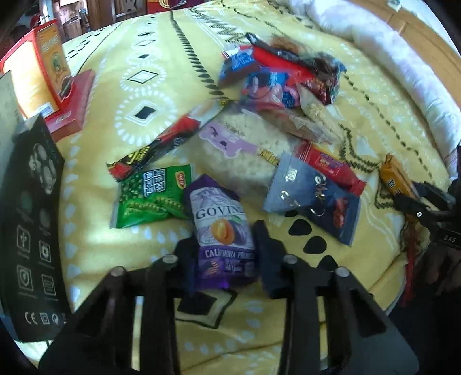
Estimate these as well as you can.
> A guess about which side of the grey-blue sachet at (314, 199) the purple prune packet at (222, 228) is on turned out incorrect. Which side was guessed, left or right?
Right.
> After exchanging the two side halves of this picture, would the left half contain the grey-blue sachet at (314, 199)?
Yes.
